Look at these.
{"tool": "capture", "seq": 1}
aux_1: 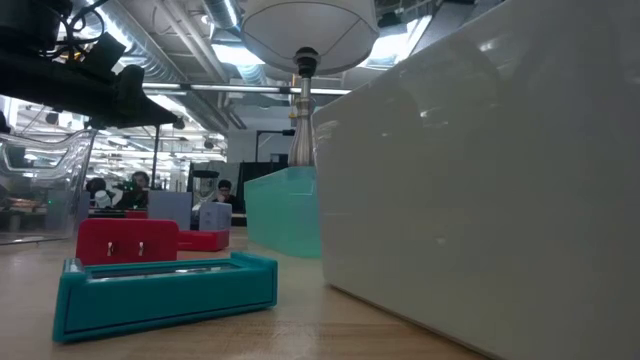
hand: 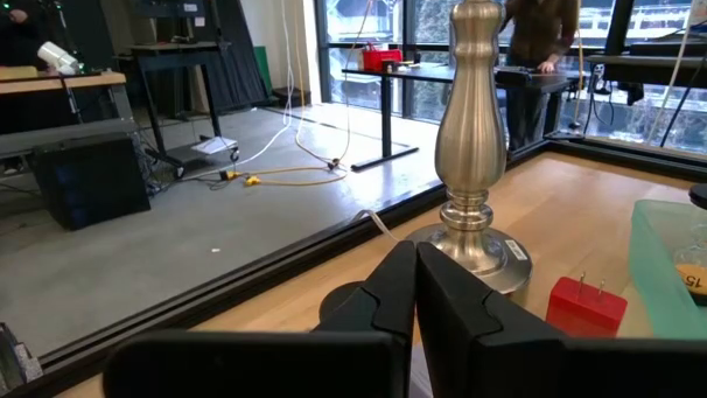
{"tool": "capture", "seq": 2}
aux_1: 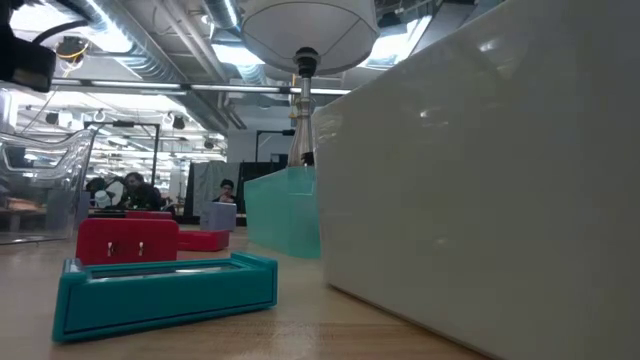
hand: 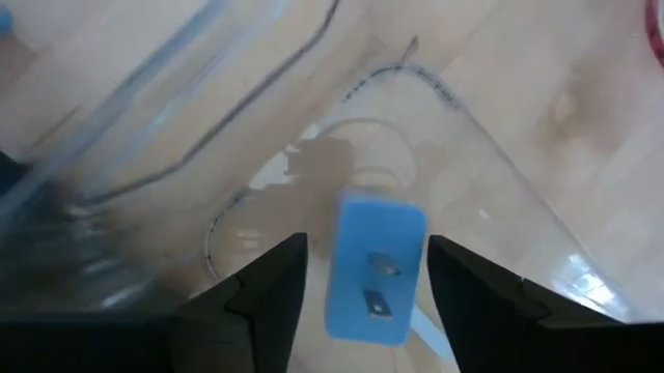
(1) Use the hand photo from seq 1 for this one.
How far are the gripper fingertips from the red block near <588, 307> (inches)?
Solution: roughly 8.4 in
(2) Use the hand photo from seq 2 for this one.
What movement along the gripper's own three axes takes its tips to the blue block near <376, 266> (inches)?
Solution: You'd move 0.1 in right, 0.3 in down and 0.0 in forward.
